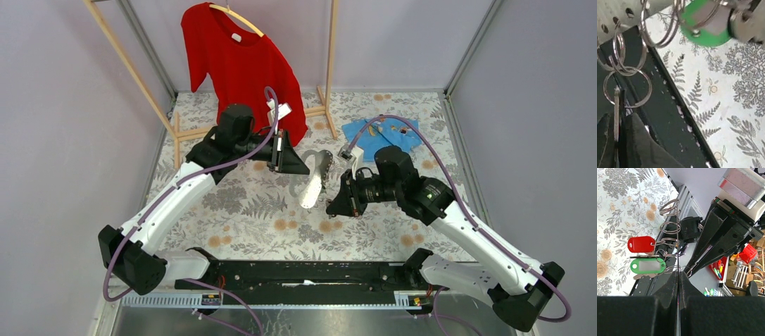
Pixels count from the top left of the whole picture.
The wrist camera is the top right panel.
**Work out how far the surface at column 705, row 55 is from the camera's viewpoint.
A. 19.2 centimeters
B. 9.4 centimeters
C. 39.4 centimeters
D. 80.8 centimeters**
C

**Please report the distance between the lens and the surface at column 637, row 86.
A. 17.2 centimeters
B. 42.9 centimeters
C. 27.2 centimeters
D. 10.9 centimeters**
B

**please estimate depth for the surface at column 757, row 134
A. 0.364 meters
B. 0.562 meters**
A

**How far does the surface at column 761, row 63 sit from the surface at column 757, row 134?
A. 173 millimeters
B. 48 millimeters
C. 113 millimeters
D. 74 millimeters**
D

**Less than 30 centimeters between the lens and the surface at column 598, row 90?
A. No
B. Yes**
A

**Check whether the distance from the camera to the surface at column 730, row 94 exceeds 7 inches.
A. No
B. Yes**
B

